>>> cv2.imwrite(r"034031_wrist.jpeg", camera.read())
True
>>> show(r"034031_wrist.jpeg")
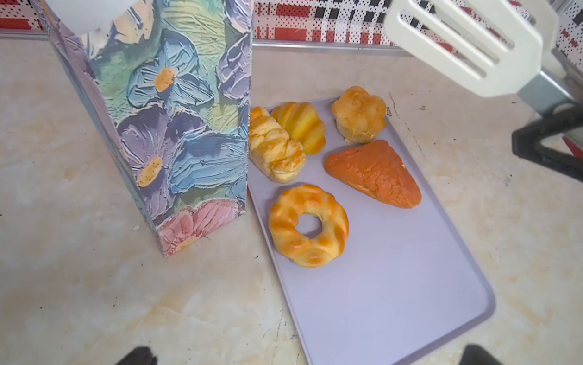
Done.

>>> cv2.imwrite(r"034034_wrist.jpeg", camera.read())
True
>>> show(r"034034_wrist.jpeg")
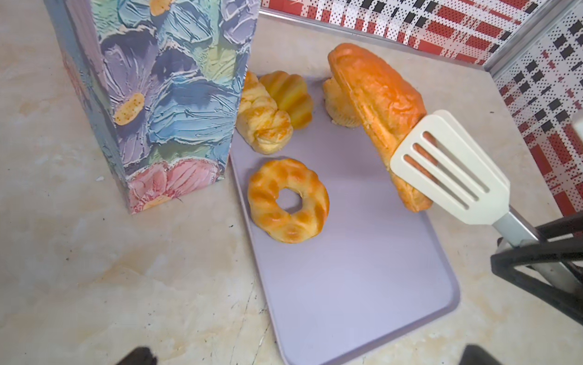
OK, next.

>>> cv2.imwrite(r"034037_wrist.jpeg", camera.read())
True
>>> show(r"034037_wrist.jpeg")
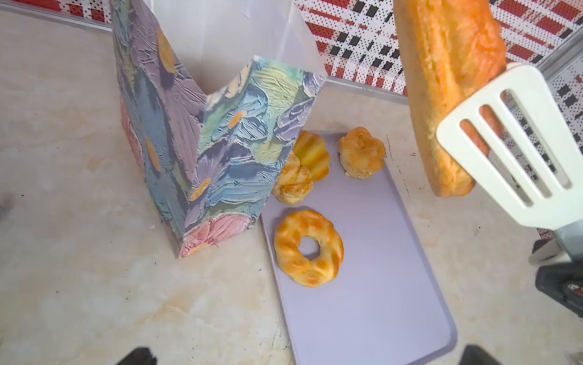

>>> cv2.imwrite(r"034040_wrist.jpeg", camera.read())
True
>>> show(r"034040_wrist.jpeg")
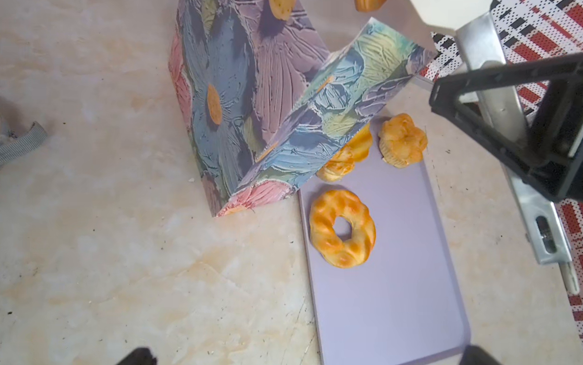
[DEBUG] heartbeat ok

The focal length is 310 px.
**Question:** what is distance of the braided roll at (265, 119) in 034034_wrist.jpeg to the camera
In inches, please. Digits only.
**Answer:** 15.9

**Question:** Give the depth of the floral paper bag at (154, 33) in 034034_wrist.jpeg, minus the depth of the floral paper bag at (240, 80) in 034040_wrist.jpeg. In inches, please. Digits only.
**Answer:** -1.9

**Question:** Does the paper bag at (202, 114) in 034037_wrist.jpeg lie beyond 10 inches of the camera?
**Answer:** nope

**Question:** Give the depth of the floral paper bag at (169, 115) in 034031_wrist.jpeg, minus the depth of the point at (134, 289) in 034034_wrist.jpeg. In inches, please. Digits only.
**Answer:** -3.5

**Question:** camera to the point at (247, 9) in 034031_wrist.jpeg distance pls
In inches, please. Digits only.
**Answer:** 7.9

